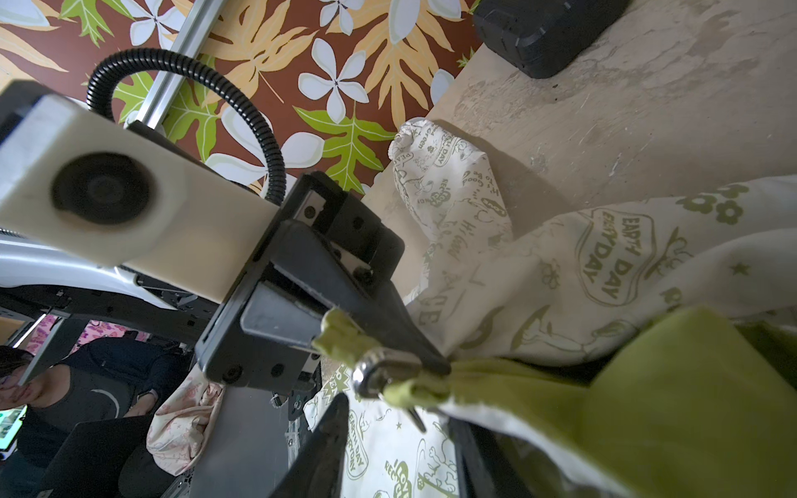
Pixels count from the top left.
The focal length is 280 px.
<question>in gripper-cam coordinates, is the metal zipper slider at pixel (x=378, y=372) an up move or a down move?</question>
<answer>Go up to aim at the metal zipper slider at pixel (x=378, y=372).</answer>
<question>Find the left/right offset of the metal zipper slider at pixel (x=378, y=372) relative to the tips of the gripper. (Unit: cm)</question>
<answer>Looks like 0.5 cm to the left.</answer>
